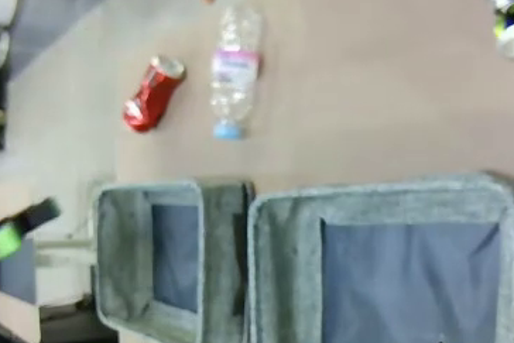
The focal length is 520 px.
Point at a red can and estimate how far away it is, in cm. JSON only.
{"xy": [151, 93], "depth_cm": 76.7}
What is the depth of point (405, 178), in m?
0.496
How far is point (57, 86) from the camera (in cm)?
365.8
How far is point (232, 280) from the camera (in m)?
0.640
